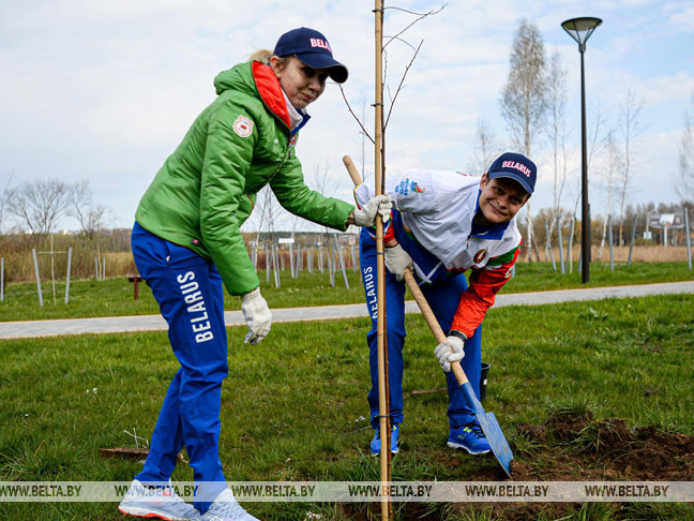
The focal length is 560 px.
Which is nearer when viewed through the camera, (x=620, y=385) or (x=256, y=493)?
(x=256, y=493)

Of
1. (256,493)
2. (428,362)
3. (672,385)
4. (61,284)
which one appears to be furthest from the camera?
(61,284)

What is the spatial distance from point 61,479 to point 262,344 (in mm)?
3492

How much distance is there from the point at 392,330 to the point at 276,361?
2507mm

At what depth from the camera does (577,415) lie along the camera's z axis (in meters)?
3.31

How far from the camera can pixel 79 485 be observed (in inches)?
112

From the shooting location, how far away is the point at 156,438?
2.48 metres

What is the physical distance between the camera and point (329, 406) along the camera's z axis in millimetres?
4178

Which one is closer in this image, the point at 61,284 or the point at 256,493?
the point at 256,493

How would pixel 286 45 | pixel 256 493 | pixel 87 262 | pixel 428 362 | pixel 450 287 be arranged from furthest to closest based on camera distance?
pixel 87 262 > pixel 428 362 > pixel 450 287 > pixel 256 493 > pixel 286 45

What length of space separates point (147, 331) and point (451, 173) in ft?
17.8

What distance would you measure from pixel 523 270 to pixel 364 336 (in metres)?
12.8

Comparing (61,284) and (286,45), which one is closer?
(286,45)

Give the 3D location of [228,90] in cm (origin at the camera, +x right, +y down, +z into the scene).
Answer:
(-48, -69, 228)

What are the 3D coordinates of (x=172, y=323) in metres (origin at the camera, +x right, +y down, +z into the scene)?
(-0.73, 0.26, 2.33)

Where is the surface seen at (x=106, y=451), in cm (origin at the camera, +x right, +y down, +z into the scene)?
(-140, 111, 323)

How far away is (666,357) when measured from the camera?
17.3 feet

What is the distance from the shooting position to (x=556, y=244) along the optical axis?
32.6m

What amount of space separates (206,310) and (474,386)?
6.00ft

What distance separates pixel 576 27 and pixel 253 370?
10.5 m

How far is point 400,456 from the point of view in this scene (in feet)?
10.4

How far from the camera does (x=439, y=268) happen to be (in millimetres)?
3321

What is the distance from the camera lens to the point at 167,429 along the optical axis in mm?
2460
